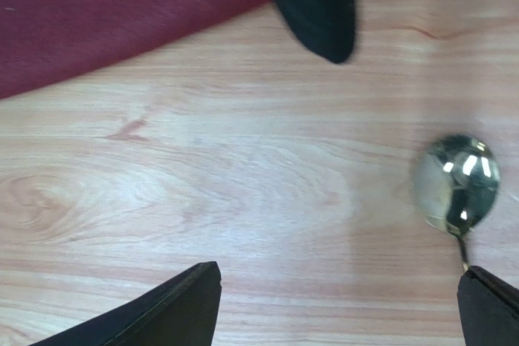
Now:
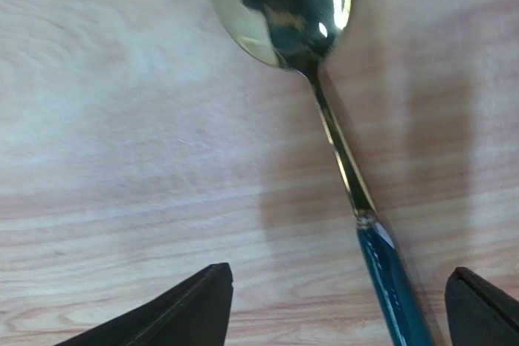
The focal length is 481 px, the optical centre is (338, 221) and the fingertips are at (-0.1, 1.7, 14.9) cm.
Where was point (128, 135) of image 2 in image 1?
[324, 252]
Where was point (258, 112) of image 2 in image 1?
[418, 255]
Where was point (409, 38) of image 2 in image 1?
out of view
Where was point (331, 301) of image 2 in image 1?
out of view
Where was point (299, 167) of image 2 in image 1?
[435, 296]
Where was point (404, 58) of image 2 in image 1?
out of view
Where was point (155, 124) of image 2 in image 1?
[345, 249]
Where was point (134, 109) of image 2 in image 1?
[334, 236]
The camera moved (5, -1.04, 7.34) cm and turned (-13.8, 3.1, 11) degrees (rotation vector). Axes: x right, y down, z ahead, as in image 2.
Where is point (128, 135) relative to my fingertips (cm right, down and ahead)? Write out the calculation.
Match in image 1: (324, 252)
Lens distortion: small
Without the rotation = (324, 252) rotated by (13.8, -3.1, -11) degrees = (293, 141)
Disparity in x = 293 − 128 = 165 px
Pixels from centre = 293 − 338 = -45 px
Depth = (focal length × move right − pixels from centre × move ahead) / disparity = (481 × 5 − (-45) × 7.34) / 165 = (2405 − (-330.3)) / 165 = 2735.3 / 165 = 16.6 cm
Right of the camera = (x − centre x) × depth / focal length = (128 − 338) × 16.6 / 481 = -7.2 cm
Down from the camera = (y − centre y) × depth / focal length = (135 − 221) × 16.6 / 481 = -3.0 cm
From the fingertips = (right, down, depth) − fingertips = (-7.2, -3.0, 16.6) − (-0.1, 1.7, 14.9) = (-7.1, -4.7, 1.7) cm
Would closing now pinch that exact spot? no
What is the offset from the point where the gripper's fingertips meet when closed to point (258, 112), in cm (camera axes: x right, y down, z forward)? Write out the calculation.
Match in image 1: (418, 255)
Lens distortion: small
Without the rotation = (418, 255) rotated by (13.8, -3.1, -11) degrees = (386, 126)
Disparity in x = 386 − 258 = 128 px
Pixels from centre = 386 − 338 = 48 px
Depth = (focal length × move right − pixels from centre × move ahead) / disparity = (481 × 5 − 48 × 7.34) / 128 = (2405 − 352.32) / 128 = 2052.68 / 128 = 16.0 cm
Right of the camera = (x − centre x) × depth / focal length = (258 − 338) × 16.0 / 481 = -2.7 cm
Down from the camera = (y − centre y) × depth / focal length = (112 − 221) × 16.0 / 481 = -3.6 cm
From the fingertips = (right, down, depth) − fingertips = (-2.7, -3.6, 16.0) − (-0.1, 1.7, 14.9) = (-2.6, -5.3, 1.1) cm
Would closing now pinch that exact spot? no
